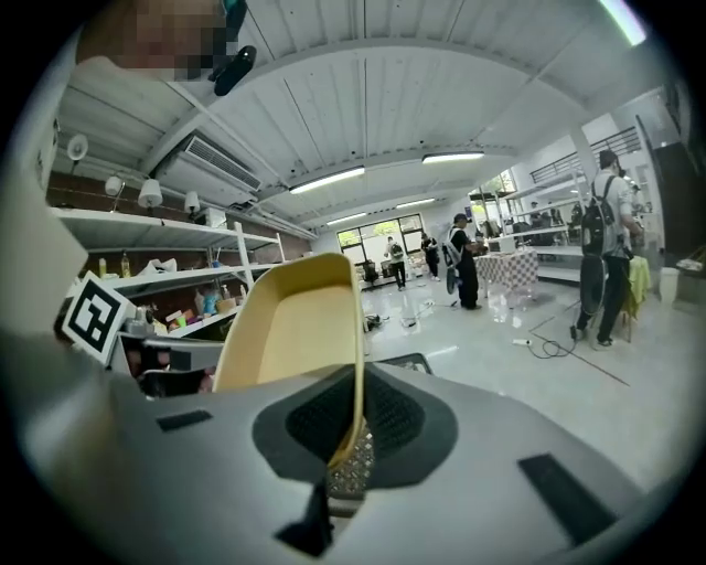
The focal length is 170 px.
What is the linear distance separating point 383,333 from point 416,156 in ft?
10.153

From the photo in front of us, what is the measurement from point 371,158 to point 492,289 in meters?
3.439

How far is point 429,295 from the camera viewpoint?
3.791 metres

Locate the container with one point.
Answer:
[292, 332]

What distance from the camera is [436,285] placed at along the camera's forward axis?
14.931 ft

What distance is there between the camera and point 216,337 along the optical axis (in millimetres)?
1457

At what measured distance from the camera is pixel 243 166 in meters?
1.815

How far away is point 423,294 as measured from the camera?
13.288ft

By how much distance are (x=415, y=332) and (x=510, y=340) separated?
121.8cm

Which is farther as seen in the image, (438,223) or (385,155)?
(438,223)

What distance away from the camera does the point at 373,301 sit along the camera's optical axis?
452.4 cm

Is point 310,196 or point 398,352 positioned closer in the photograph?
point 398,352

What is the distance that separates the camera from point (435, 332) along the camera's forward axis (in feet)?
6.874

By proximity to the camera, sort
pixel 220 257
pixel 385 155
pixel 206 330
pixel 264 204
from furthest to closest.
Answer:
pixel 264 204
pixel 385 155
pixel 220 257
pixel 206 330

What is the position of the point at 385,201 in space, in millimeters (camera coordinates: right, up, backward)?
(757, 2304, -4494)

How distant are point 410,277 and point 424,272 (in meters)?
0.554

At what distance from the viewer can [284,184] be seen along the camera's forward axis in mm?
2150

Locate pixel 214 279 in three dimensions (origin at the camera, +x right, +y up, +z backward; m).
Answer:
(-1.909, 0.020, -1.791)
